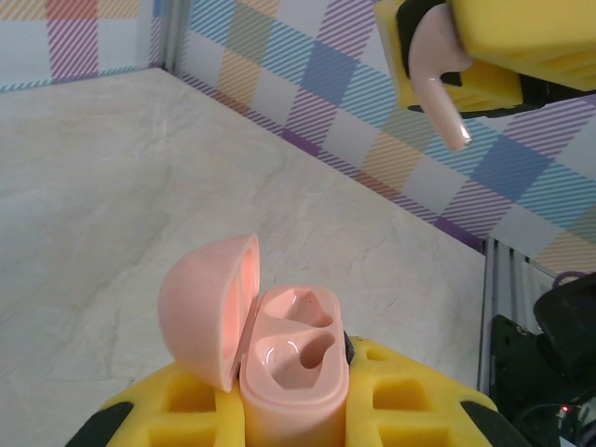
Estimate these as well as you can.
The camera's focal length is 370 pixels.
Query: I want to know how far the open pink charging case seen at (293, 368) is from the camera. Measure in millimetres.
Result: I'd say 71 mm.
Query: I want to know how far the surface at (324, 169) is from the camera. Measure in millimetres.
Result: I'd say 639 mm.
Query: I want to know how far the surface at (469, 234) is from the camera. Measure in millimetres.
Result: I'd say 678 mm.
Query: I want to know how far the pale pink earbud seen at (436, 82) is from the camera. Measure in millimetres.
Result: I'd say 84 mm.
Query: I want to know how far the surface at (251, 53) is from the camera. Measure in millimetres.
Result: I'd say 712 mm.
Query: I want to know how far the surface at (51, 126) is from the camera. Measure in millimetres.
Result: I'd say 482 mm.
